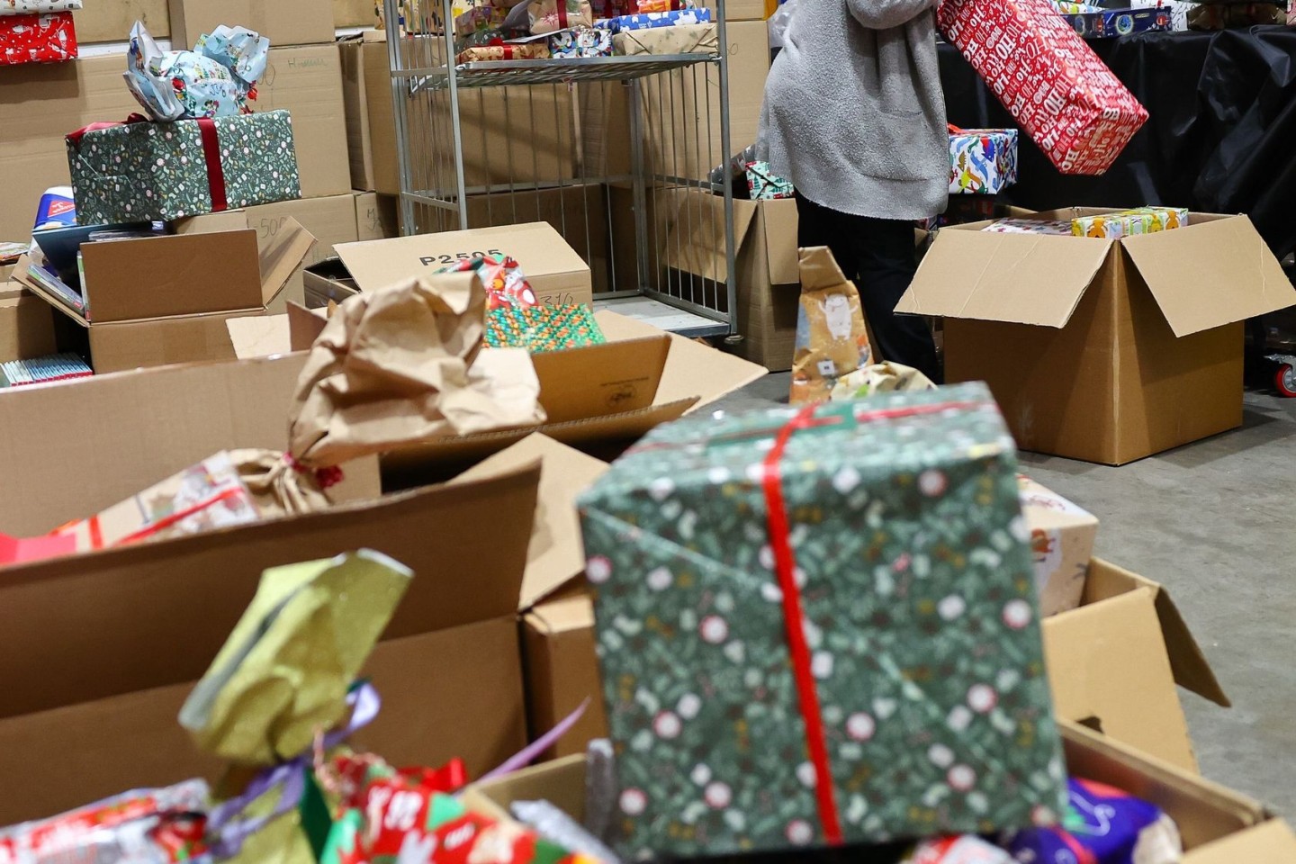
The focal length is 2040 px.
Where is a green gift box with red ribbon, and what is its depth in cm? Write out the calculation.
Pixel: (182, 166)
Edges: (73, 176), (296, 156)
Size in pixels = √((296 - 73)² + (176 - 156)²) = 224 px
Actual size ≈ 37.8 cm
Distance = focal length × actual size / size in pixels = 2040 × 37.8 / 224 = 344.2 cm
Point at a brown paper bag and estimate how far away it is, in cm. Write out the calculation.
Pixel: (409, 373)
Edges: (292, 409), (523, 350)
Size in pixels = √((523 - 292)² + (409 - 350)²) = 238 px
Actual size ≈ 25.3 cm
Distance = focal length × actual size / size in pixels = 2040 × 25.3 / 238 = 216.9 cm
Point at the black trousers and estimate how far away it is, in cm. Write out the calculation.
Pixel: (875, 277)
Edges: (798, 193), (940, 382)
Size in pixels = √((940 - 798)² + (382 - 193)²) = 236 px
Actual size ≈ 46.9 cm
Distance = focal length × actual size / size in pixels = 2040 × 46.9 / 236 = 405.4 cm
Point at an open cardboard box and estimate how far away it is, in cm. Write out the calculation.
Pixel: (171, 292)
Edges: (62, 312), (309, 250)
Size in pixels = √((309 - 62)² + (312 - 250)²) = 255 px
Actual size ≈ 42.9 cm
Distance = focal length × actual size / size in pixels = 2040 × 42.9 / 255 = 343.2 cm
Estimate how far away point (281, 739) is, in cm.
194.0
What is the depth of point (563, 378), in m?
2.494
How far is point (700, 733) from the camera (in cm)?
190.6
